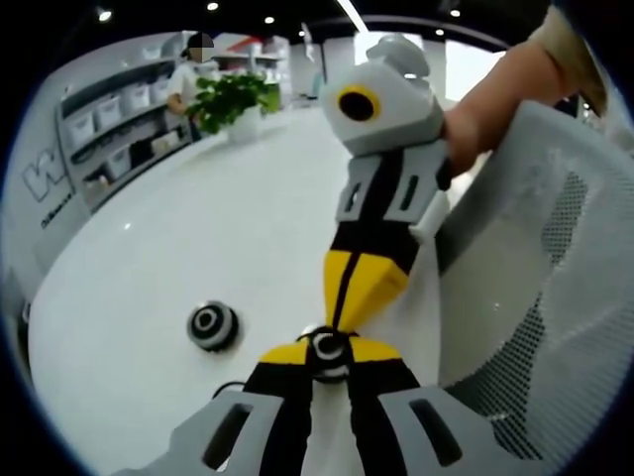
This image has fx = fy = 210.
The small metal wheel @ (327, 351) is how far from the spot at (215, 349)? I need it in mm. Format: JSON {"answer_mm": 89}
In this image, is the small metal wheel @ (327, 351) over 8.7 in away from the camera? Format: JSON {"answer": false}
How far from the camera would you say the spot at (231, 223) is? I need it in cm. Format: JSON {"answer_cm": 26.8}
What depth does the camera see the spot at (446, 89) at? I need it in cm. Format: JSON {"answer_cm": 329.5}
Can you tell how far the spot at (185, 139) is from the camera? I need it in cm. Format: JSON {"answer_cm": 188.6}
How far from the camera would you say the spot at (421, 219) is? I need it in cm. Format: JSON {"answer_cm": 10.2}
